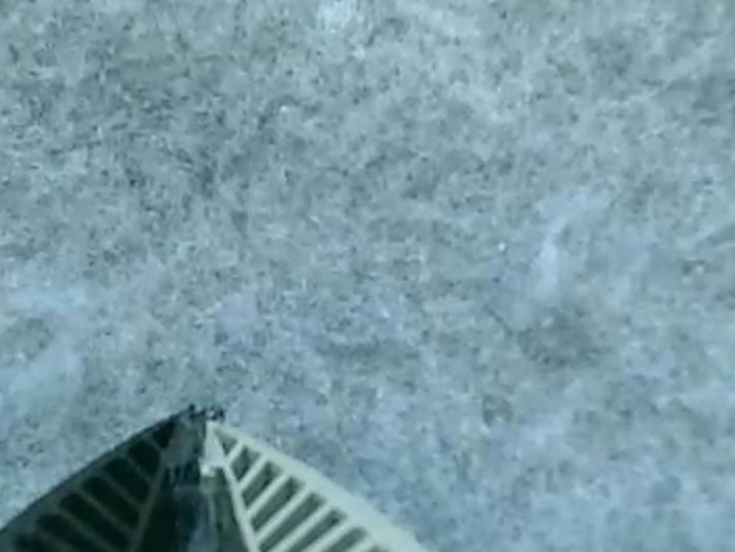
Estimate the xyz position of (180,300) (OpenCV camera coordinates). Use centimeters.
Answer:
(-2.7, 0.4, 13.2)

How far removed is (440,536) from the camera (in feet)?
0.420

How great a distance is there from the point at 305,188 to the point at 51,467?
0.179 feet

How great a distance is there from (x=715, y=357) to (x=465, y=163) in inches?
1.61

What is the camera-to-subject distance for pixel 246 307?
132 mm

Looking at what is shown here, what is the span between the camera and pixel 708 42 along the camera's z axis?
131 mm

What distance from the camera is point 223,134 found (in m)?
0.133

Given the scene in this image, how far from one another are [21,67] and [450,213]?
2.60 inches

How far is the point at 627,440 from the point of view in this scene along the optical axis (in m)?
0.128

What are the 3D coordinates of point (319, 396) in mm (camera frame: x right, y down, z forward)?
(-7, 17, 131)

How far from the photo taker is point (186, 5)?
134 millimetres

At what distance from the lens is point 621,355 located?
5.08 inches

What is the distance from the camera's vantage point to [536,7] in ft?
0.434

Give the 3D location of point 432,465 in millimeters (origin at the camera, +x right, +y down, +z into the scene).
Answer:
(9, 26, 129)

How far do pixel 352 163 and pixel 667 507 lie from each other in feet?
0.201

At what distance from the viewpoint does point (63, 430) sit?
132 millimetres

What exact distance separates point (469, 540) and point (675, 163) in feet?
0.187

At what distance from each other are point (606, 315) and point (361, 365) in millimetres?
33
